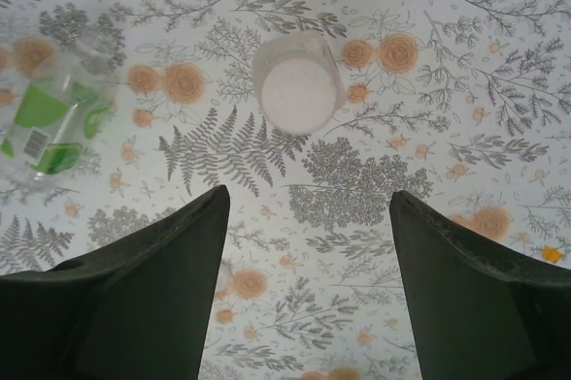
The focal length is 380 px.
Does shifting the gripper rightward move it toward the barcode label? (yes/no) no
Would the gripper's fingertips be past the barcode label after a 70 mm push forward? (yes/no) no
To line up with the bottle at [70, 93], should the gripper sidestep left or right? left
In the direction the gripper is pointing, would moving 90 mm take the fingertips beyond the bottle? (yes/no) no
